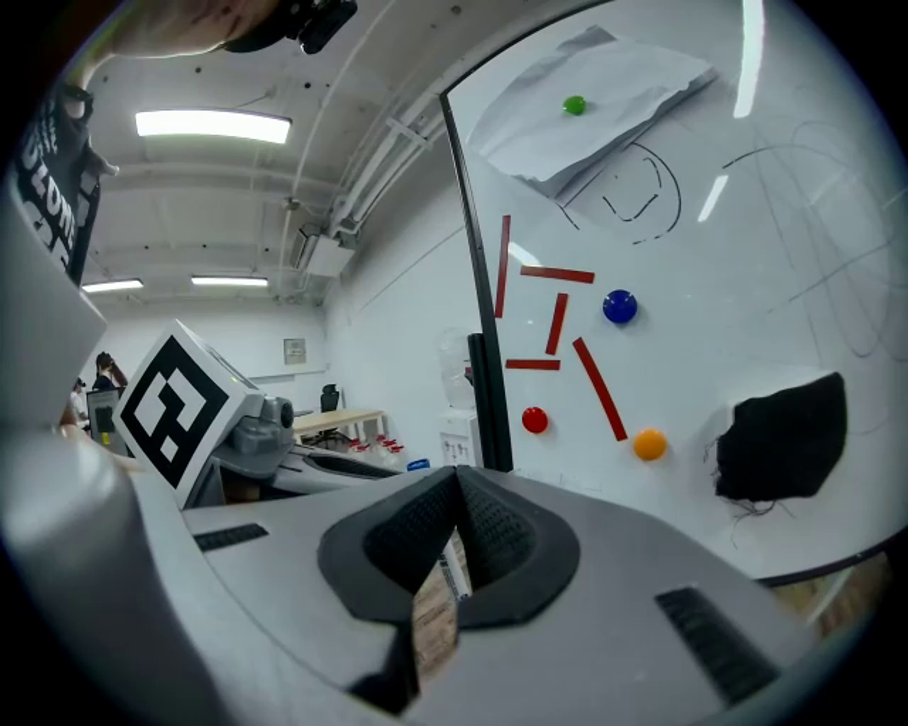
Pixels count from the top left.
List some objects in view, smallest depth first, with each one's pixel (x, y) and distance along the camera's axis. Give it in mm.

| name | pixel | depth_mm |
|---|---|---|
| blue round magnet | [620, 306] | 154 |
| red magnetic strip | [580, 277] | 184 |
| red magnetic strip | [580, 348] | 190 |
| red magnetic strip | [562, 299] | 199 |
| red round magnet | [535, 420] | 219 |
| wooden table | [307, 424] | 2212 |
| black office chair | [329, 396] | 3435 |

